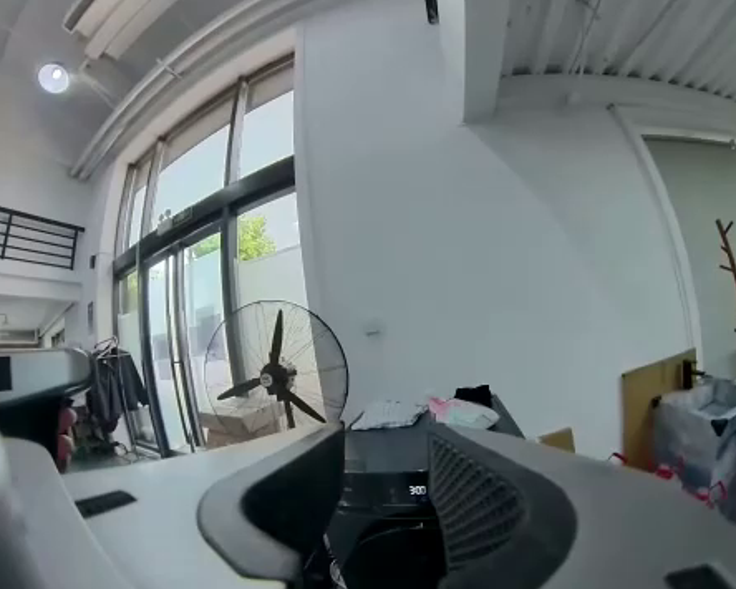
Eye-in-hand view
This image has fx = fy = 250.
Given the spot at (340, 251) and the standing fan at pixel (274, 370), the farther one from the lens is the spot at (340, 251).
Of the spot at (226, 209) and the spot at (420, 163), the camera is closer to the spot at (420, 163).
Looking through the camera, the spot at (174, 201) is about 322 centimeters away.
